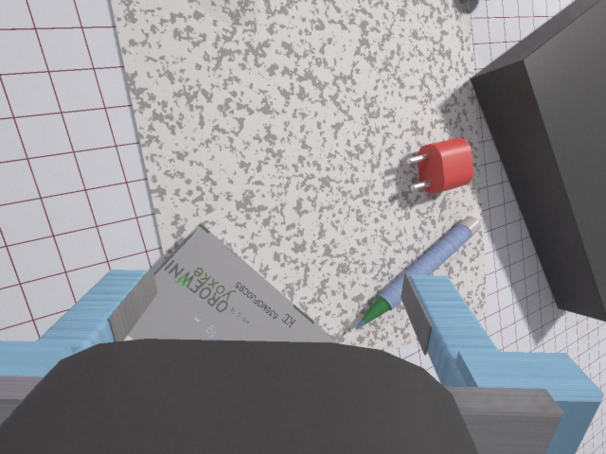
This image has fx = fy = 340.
distance from camera to the charger @ (443, 165)	23.9 centimetres
pixel (455, 44) rearward offset from pixel (3, 187)	10.3 centimetres
real distance the marker @ (423, 267) to the box @ (557, 147)	13.7 centimetres
depth reading for the box @ (557, 147)	25.9 centimetres
pixel (291, 70) depth (from camera)	21.3 centimetres
